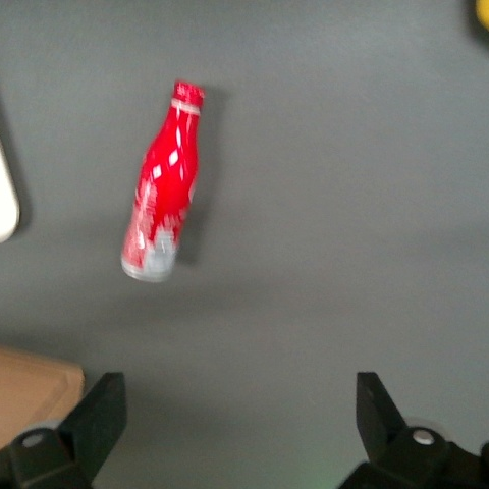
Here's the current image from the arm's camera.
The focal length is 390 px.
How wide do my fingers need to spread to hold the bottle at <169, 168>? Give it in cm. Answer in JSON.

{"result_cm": 4.9}

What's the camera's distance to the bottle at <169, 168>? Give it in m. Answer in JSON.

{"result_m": 0.350}

